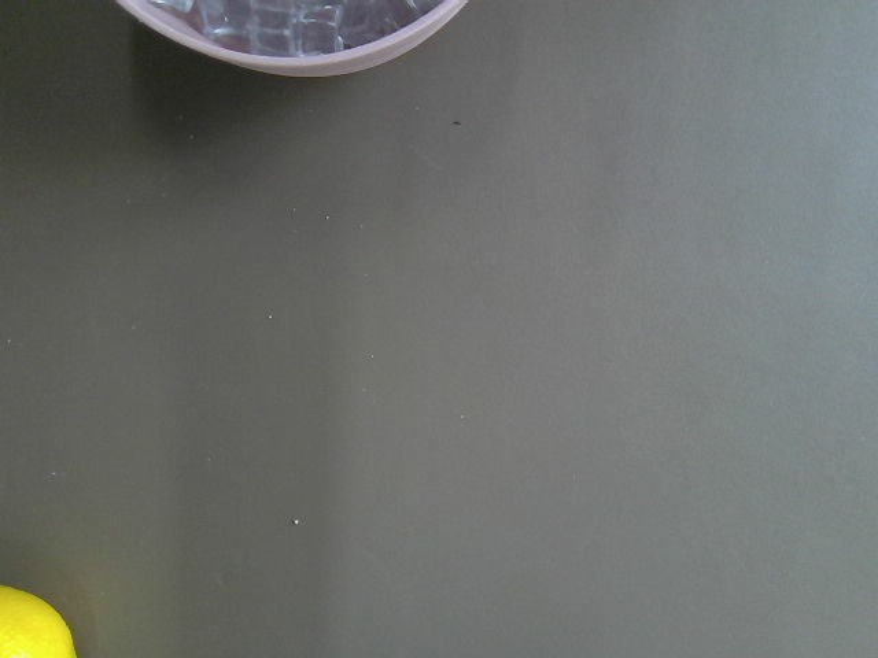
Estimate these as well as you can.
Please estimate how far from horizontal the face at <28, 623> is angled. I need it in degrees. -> 84
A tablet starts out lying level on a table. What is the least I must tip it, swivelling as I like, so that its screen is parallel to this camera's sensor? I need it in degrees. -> 5
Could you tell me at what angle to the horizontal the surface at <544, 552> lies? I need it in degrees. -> 0
